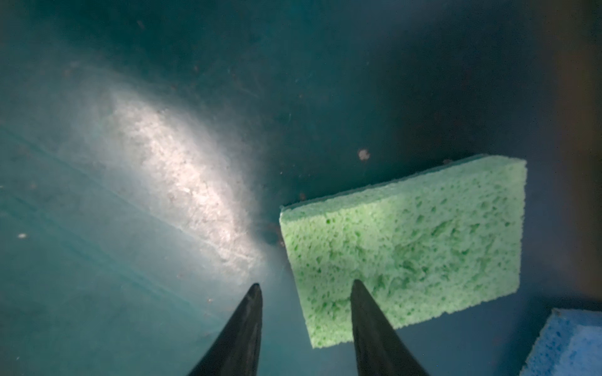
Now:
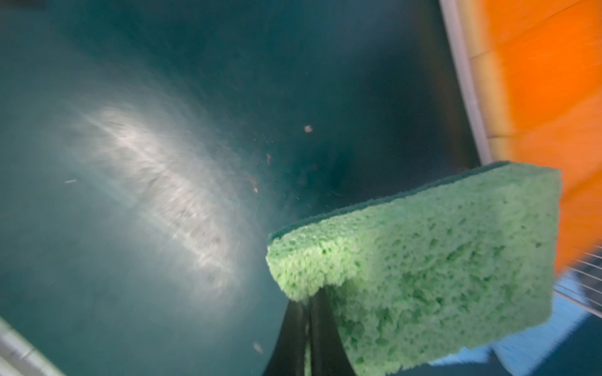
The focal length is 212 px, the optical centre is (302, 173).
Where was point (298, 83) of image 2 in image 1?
[351, 82]
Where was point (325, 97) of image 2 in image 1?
[393, 104]
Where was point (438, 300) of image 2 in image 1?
moved
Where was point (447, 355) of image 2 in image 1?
moved
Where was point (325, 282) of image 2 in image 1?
moved
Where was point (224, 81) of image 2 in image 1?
[233, 84]
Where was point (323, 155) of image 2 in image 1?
hidden
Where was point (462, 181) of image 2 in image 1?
moved
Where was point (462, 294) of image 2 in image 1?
moved
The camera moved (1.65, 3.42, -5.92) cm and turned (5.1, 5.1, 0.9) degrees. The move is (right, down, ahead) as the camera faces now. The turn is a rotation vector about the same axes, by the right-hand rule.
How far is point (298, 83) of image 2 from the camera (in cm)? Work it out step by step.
In image 1: (351, 82)
Lens distortion: small, but non-square pixels can throw off triangulation
Depth by eye ≈ 16.6 cm
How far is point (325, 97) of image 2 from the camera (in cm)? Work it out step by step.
In image 1: (393, 104)
Lens distortion: small
Corrected for the turn = (393, 104) rotated by (-5.1, -5.1, -0.9) degrees = (369, 125)
Shift in x = 369 - 325 = 44 px
Pixels from centre = 369 - 302 = 67 px
Depth = (focal length · move right - pixels from centre · move ahead) / shift = (212 · 1.65 - 67 · (-5.92)) / 44 = (349.8 - (-396.64)) / 44 = 746.44 / 44 = 17.0 cm
